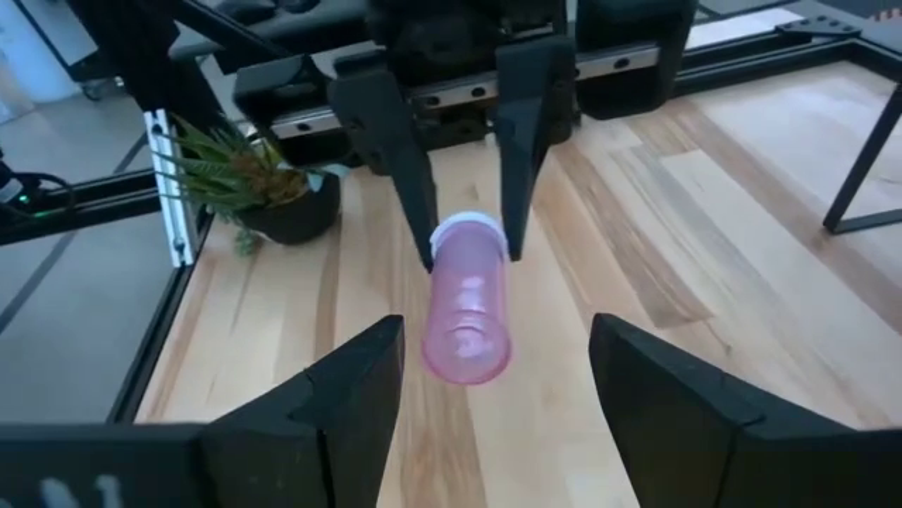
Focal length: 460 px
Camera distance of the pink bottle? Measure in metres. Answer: Approximately 0.109 m.
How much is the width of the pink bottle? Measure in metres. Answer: Approximately 0.020 m.
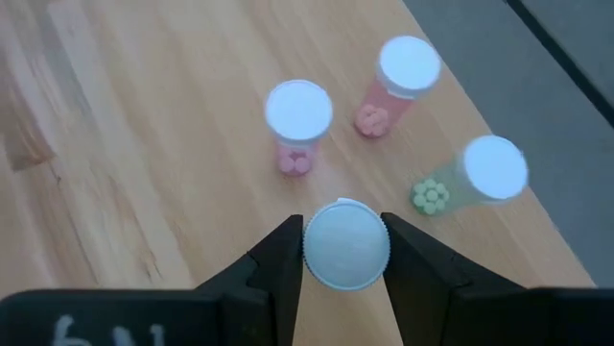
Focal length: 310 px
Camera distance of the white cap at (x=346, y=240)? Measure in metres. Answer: Approximately 0.089 m.
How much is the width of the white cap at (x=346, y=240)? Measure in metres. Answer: Approximately 0.025 m.
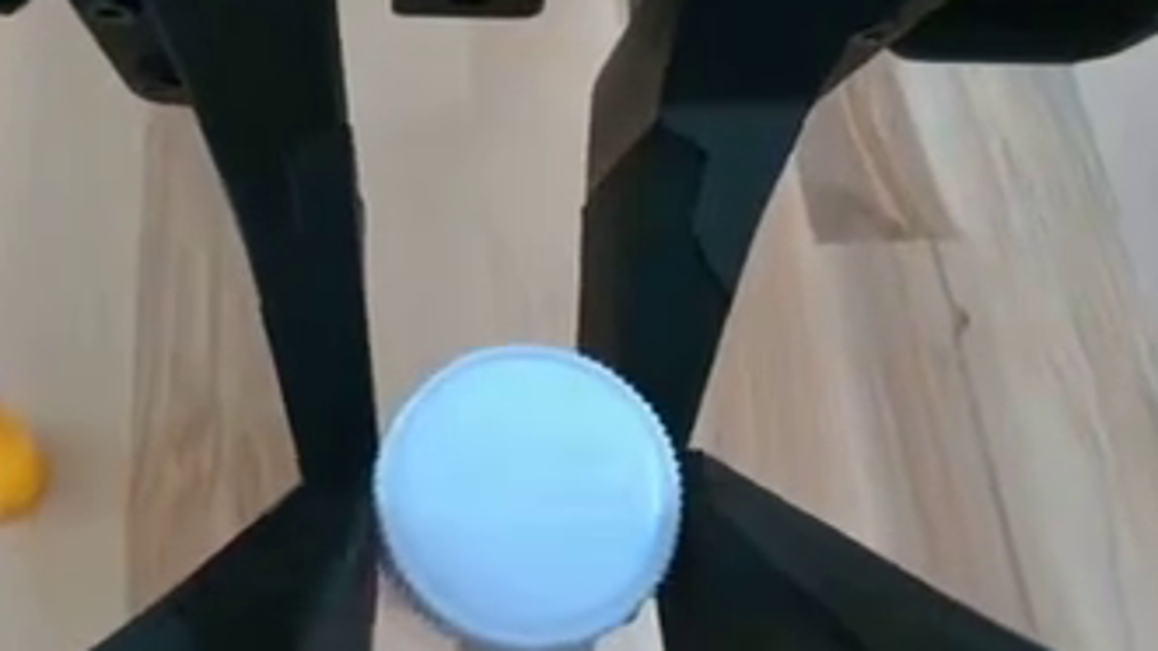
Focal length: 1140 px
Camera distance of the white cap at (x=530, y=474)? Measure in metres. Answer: Approximately 0.097 m.
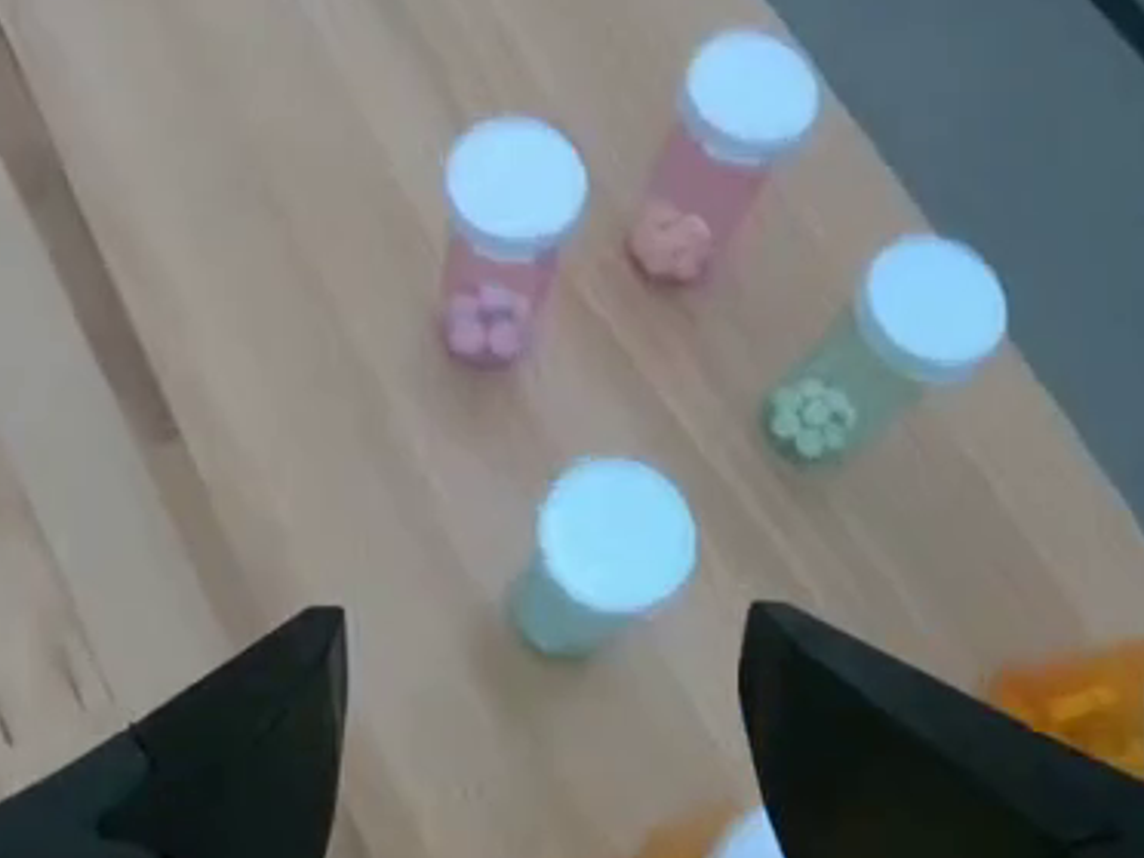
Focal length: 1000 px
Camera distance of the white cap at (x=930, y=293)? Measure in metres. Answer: Approximately 0.183 m.
